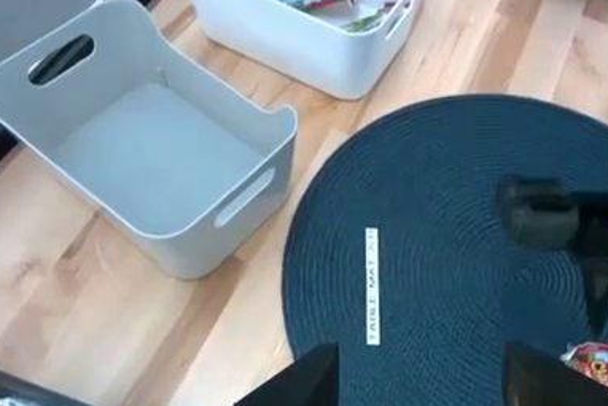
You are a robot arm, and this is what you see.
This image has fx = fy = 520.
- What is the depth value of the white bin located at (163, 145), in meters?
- 0.435 meters
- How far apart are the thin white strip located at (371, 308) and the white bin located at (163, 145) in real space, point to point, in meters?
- 0.227 meters
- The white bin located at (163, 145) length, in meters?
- 0.208 meters
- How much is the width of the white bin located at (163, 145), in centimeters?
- 13.8 centimeters
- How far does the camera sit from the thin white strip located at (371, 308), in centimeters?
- 39.5 centimeters
